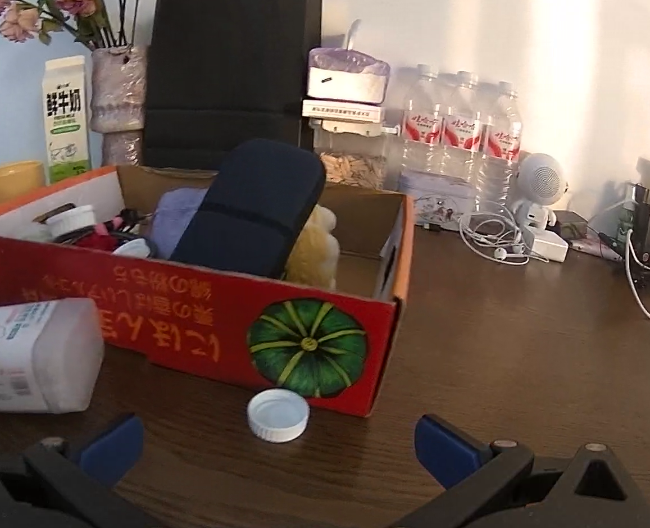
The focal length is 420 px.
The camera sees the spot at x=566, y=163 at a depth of 607mm.
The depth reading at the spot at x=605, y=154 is 583mm.
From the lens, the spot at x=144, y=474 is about 156mm away.
